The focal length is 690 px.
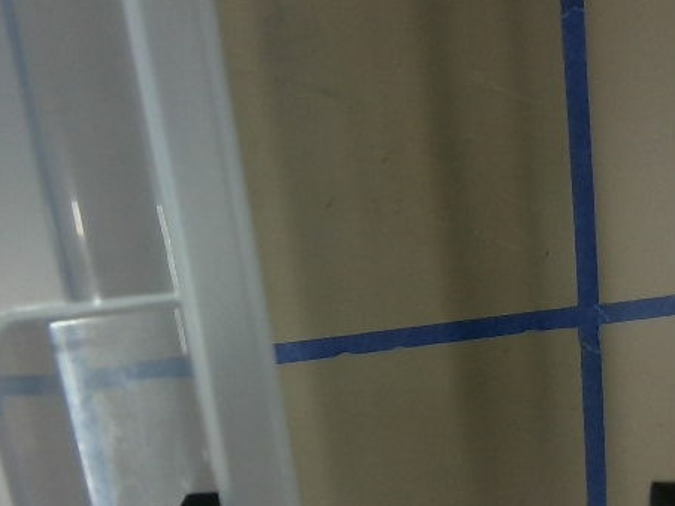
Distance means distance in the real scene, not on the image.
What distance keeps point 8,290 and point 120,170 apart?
73 millimetres

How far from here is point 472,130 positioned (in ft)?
0.981

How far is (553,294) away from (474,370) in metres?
0.051

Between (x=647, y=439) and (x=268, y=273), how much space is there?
0.655 feet

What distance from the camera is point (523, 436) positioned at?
1.080ft

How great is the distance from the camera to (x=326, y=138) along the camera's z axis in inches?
11.82

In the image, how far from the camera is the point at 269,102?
0.297 metres

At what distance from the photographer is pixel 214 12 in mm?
290

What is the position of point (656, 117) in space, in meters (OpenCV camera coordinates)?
(0.140, -0.060, 0.297)

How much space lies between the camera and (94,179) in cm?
30.4

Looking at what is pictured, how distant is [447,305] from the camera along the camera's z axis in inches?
12.42

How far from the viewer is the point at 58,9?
0.290 metres

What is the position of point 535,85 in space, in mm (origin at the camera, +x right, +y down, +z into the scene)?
(85, -72, 295)

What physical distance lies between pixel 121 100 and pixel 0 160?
57 mm

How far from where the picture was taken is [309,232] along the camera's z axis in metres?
0.309

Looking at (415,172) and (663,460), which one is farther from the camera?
(663,460)

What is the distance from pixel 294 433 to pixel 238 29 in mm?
183

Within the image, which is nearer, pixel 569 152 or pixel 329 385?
pixel 569 152

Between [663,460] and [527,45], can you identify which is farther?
[663,460]

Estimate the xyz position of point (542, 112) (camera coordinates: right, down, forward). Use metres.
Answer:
(0.089, -0.061, 0.297)

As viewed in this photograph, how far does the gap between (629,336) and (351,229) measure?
14.0 centimetres
